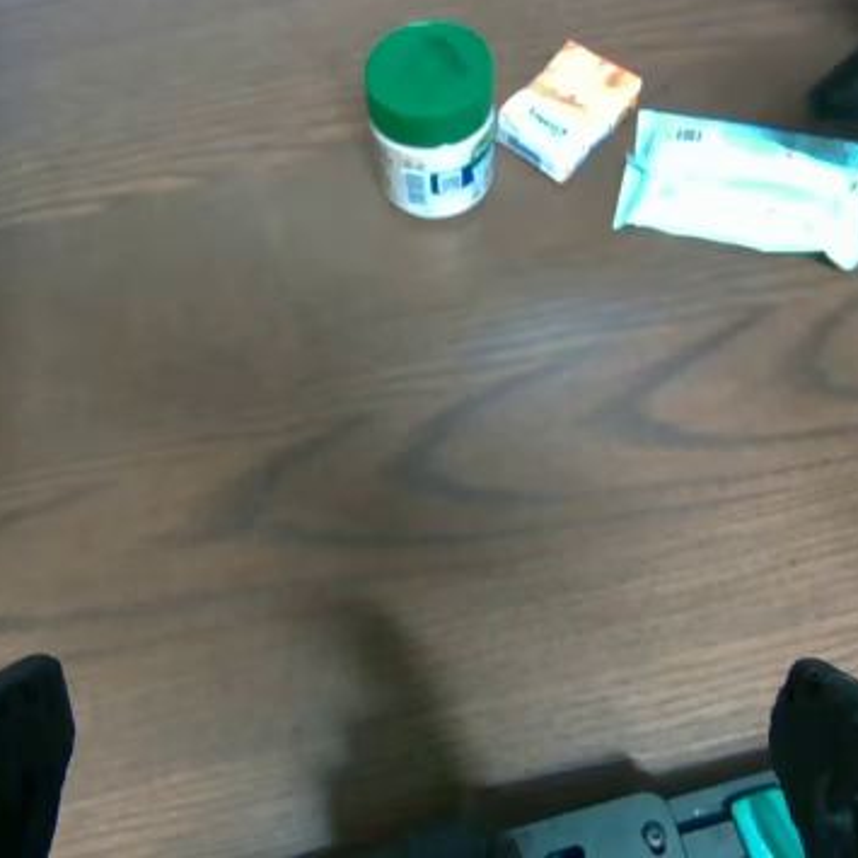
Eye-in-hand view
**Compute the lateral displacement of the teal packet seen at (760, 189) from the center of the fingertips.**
From here, 189mm right.

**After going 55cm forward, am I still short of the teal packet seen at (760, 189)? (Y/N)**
N

